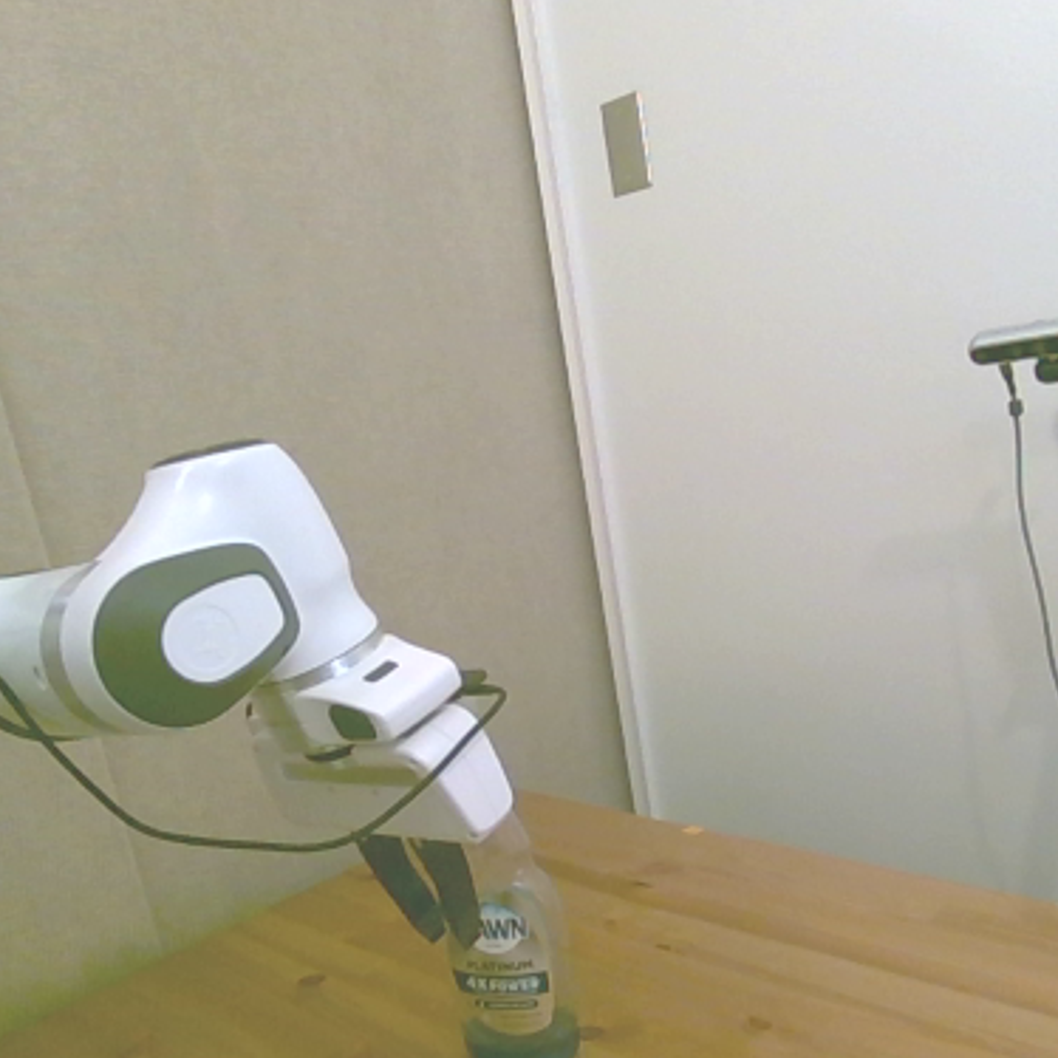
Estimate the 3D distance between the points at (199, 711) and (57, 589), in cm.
9.7
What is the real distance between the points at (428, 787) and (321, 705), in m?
0.077
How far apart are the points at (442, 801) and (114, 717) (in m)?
0.178
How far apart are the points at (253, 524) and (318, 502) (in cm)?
4.9
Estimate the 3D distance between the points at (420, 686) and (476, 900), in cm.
17.3
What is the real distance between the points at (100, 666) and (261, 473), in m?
0.138
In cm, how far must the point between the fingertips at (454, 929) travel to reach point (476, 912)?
3.3
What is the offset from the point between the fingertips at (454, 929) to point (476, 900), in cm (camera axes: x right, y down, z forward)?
1.9, -2.4, -2.3
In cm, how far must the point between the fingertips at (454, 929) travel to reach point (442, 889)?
5.4
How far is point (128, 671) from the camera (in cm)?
53.9
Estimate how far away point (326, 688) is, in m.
0.637
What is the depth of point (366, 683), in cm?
63.8
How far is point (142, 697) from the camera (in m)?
0.546
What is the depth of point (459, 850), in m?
0.711
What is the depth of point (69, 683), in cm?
55.8
